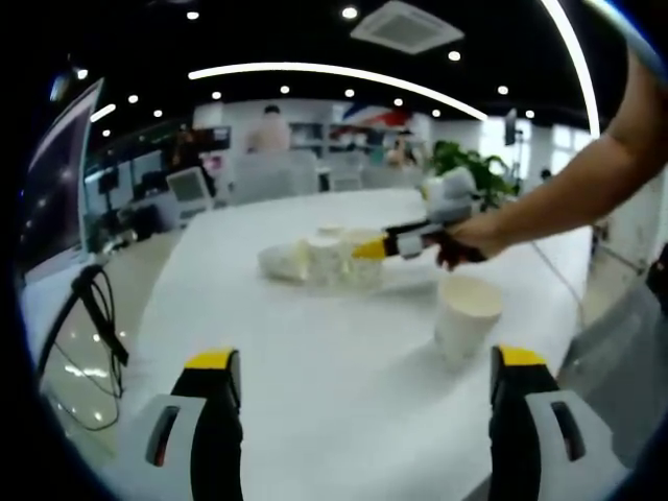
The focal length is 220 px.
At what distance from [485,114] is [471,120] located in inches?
20.30

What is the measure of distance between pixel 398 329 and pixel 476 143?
6.36 m

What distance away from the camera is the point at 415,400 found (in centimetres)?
18.6

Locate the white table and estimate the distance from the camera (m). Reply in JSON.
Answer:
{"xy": [313, 355], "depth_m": 0.242}

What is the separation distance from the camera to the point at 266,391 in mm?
188

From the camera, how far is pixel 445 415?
0.17m

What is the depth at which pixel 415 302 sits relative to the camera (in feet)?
1.11

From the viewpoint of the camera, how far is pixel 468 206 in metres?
0.28

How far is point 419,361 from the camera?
0.764 ft

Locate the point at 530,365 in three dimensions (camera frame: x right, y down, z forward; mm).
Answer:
(78, 49, 68)

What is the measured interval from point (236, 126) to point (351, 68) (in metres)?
2.72

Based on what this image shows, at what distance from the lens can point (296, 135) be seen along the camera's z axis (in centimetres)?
446.3

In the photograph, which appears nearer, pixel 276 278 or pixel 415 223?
pixel 415 223

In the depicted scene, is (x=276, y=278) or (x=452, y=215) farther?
(x=276, y=278)

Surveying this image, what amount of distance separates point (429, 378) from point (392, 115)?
21.508ft

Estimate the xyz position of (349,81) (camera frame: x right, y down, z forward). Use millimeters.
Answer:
(-190, -4406, 4349)

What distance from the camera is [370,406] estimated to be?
0.598ft

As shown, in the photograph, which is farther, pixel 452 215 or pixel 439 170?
pixel 439 170
